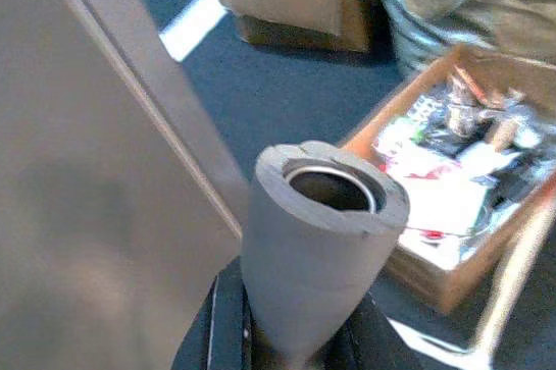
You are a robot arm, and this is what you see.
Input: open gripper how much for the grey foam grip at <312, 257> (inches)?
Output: About 0.9 in
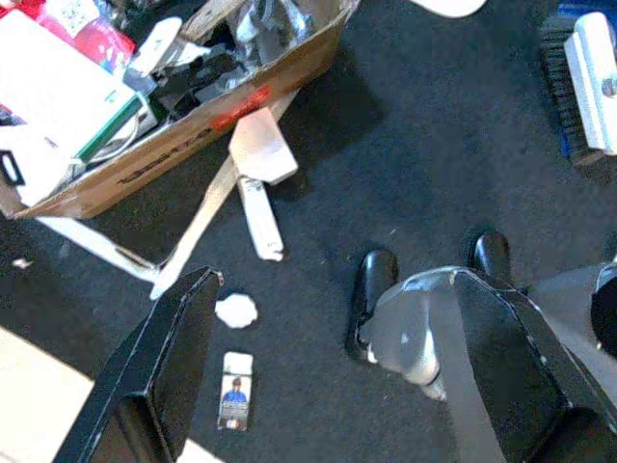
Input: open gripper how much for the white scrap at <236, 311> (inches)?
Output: About 2.3 in
